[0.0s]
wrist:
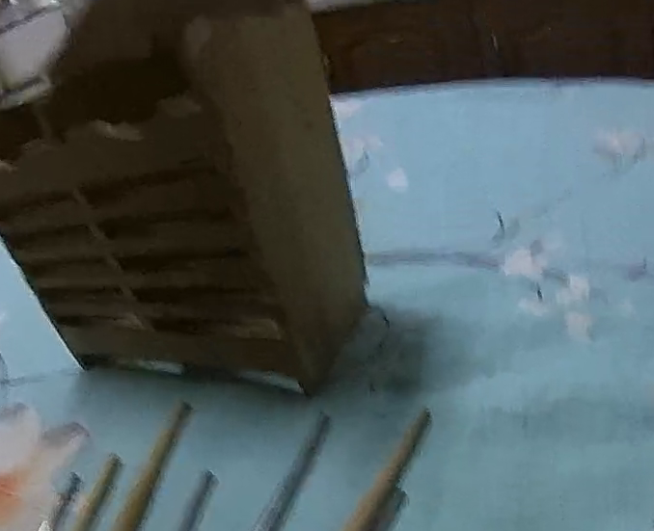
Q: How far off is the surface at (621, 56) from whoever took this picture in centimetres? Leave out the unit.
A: 99.3
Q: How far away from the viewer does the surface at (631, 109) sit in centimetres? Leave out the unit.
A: 38.8
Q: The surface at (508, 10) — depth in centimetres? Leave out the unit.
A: 102.7
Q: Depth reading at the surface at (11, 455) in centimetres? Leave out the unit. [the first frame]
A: 22.9
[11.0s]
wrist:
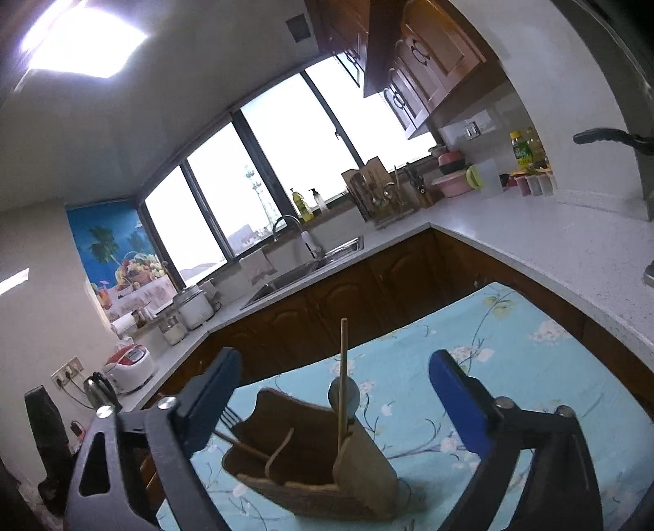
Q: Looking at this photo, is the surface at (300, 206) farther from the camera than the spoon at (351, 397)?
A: Yep
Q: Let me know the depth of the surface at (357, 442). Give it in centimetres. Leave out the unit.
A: 17.0
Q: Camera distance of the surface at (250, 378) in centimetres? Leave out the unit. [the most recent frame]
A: 143.0
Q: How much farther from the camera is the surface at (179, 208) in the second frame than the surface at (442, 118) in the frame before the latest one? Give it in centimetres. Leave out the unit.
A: 142.4
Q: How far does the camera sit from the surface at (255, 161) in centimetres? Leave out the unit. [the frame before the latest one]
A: 17.4
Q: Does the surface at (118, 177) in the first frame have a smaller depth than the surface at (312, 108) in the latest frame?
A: Yep
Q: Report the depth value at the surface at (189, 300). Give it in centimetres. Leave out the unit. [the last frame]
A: 156.6
